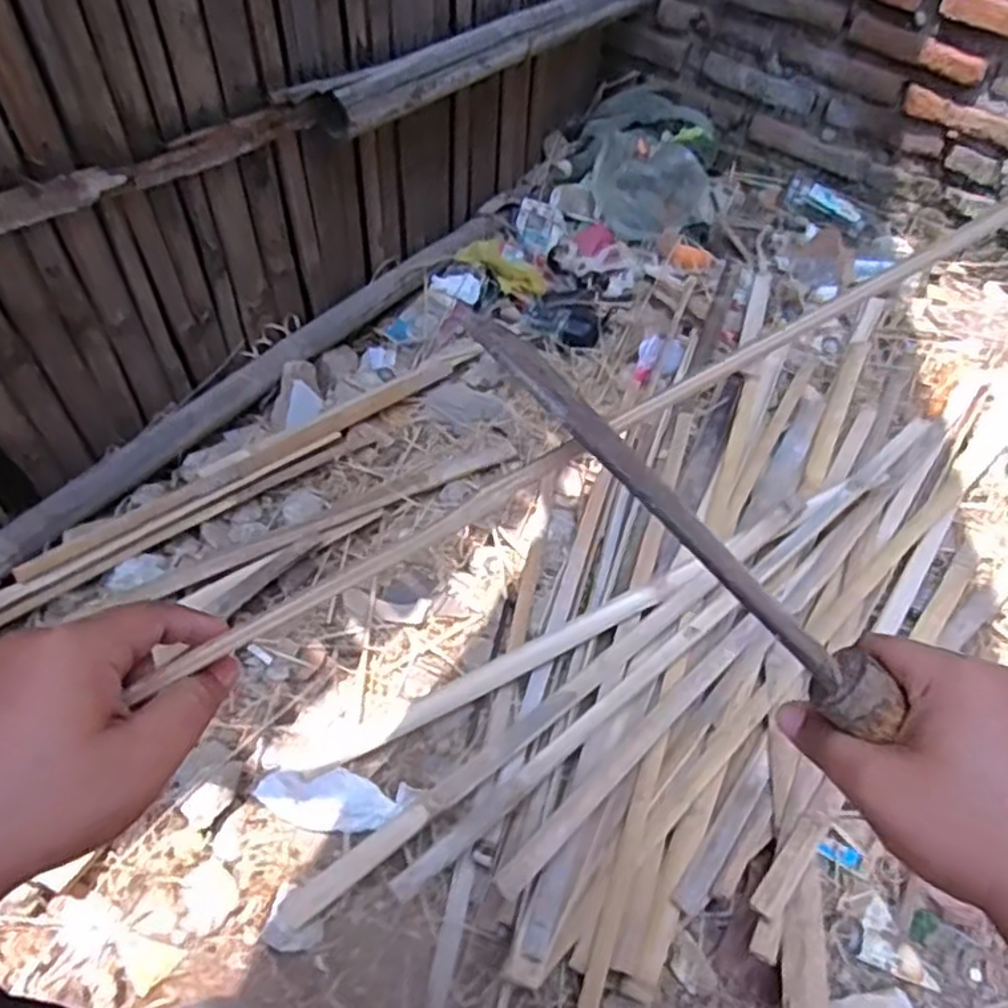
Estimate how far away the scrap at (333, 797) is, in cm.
76.8
